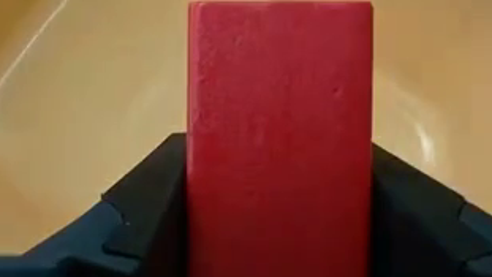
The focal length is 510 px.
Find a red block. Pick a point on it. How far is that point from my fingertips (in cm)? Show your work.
Where the fingertips would meet: at (270, 160), depth ≈ 11.0 cm
Red block: at (280, 154), depth ≈ 8.2 cm
Ahead = object depth - fingertip depth = 8.2 - 11.0 = -2.8 cm
Right of the fingertips ≈ -0.1 cm
Down from the fingertips ≈ -0.6 cm
Distance = √(ahead² + right² + down²) = √((-2.8)² + (-0.1)² + (-0.6)²) = 2.9 cm
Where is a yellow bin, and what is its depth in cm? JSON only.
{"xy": [472, 19], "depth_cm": 19.6}
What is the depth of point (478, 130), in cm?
22.3
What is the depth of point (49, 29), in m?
0.302
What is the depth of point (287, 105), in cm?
8.2
